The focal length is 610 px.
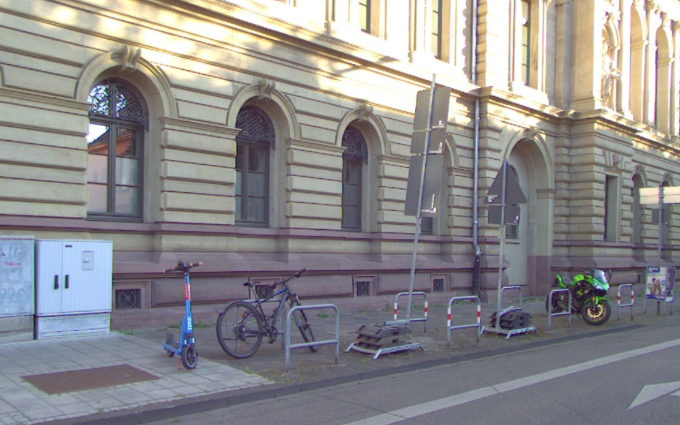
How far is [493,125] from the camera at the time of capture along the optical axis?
17864mm

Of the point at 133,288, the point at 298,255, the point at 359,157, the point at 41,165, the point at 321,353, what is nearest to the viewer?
the point at 321,353

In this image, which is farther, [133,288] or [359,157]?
[359,157]

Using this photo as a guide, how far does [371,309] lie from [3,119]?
8491 mm

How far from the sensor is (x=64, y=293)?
8.52 meters

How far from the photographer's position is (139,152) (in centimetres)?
1085

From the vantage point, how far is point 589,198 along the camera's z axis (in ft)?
67.7

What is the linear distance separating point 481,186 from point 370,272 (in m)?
5.11

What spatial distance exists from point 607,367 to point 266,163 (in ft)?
24.7

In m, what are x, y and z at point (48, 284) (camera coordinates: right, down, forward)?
(-4.22, 1.00, 8.36)

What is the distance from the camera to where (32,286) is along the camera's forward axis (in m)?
8.20

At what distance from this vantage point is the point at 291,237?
1265 centimetres

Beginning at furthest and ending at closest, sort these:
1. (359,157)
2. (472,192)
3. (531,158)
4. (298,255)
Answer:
1. (531,158)
2. (472,192)
3. (359,157)
4. (298,255)

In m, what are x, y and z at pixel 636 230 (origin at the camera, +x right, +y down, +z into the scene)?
(11.20, 0.72, 24.69)

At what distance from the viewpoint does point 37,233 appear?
8.83 m

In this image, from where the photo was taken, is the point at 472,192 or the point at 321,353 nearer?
the point at 321,353

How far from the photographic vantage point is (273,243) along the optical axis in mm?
12691

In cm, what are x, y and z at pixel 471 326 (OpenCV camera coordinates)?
(242, 207, 1159)

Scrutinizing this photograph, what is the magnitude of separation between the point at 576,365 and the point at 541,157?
42.5 ft

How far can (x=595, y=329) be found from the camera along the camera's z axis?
40.7ft

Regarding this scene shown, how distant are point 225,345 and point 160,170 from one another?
13.8 feet

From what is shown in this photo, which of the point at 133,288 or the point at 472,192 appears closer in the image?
the point at 133,288

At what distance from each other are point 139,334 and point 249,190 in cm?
452
